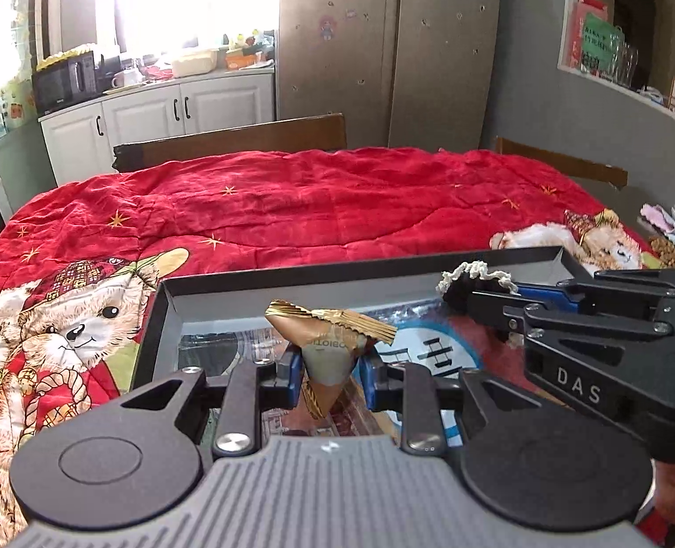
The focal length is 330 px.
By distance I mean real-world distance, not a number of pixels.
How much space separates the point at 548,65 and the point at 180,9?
76.34 inches

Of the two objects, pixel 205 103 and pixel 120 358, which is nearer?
pixel 120 358

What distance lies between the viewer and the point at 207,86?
1289 mm

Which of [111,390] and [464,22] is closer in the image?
[111,390]

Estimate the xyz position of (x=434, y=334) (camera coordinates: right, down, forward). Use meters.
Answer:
(0.063, 0.040, 0.207)

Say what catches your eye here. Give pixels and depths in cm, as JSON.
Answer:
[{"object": "gold-and-tan foil snack packet", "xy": [329, 341], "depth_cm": 13.3}, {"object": "shallow black rectangular tray", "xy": [290, 281], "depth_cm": 20.6}]

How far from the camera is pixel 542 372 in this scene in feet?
0.327

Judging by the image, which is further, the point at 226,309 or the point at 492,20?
the point at 492,20

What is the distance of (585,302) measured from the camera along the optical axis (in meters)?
0.131

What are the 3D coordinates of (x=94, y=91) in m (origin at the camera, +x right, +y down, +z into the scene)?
(-1.231, -0.923, 1.127)

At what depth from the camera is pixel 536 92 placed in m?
0.988

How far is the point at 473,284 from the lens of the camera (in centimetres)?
18.1

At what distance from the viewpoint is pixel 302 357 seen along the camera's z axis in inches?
5.32

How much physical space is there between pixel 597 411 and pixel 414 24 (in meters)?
1.364

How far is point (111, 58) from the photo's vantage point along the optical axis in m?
1.183

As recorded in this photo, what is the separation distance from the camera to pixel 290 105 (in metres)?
1.121

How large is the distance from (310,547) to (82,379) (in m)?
0.213

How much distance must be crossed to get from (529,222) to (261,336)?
32.3 centimetres
